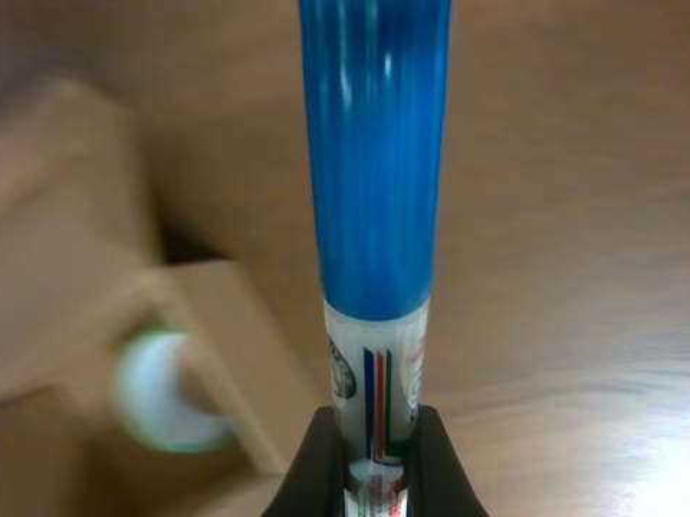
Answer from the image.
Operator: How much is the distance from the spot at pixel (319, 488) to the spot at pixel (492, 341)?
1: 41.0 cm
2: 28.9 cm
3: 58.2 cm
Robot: 2
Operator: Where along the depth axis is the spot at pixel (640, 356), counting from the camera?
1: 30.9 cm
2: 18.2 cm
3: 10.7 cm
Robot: 1
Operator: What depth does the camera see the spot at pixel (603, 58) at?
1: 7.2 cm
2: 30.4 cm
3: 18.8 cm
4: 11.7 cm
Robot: 2
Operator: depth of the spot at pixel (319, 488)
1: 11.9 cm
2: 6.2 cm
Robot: 2
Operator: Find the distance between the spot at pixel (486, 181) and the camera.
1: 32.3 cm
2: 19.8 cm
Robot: 1
